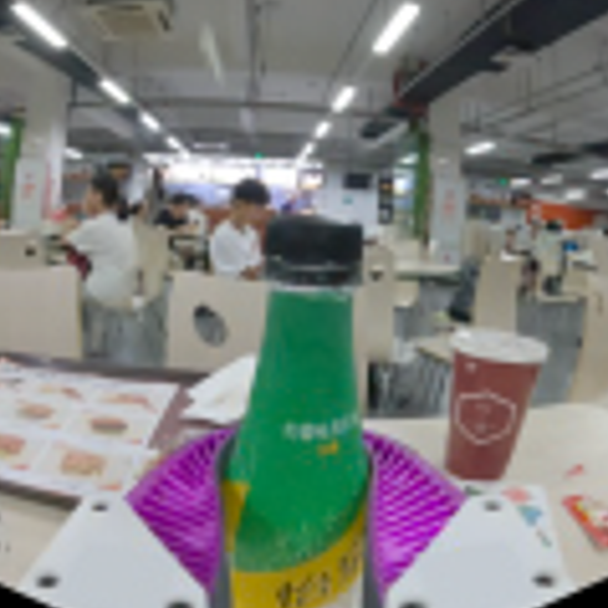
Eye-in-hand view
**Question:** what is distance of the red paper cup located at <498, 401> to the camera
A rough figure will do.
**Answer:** 0.3 metres.

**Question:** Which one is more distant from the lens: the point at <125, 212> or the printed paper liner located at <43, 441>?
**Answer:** The point at <125, 212>.

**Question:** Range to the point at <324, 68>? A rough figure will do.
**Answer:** 6.1 metres.

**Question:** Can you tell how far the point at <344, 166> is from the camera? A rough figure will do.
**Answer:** 7.5 metres.

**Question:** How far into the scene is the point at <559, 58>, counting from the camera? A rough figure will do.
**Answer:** 4.6 metres.

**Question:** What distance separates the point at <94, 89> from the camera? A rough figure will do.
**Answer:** 5.5 metres.

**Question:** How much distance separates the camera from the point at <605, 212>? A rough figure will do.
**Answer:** 6.7 metres.

